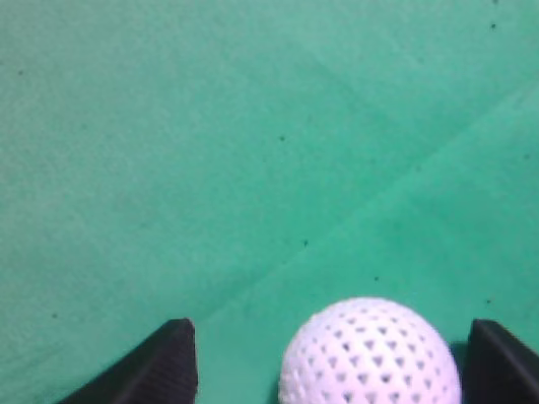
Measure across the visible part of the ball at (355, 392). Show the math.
Physical size ≈ 3.8 cm
Edges: (278, 392), (461, 392)
Size in the image = 461 - 278 = 183 px
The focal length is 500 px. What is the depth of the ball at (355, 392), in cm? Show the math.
Distance from the camera = focal length × physical size / size in the image = 500 × 3.8 / 183 = 10.4 cm
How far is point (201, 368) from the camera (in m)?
0.134
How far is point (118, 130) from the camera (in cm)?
13.1
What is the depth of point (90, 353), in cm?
13.4
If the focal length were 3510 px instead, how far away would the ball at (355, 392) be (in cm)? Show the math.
Distance from the camera = focal length × physical size / size in the image = 3510 × 3.8 / 183 = 72.9 cm
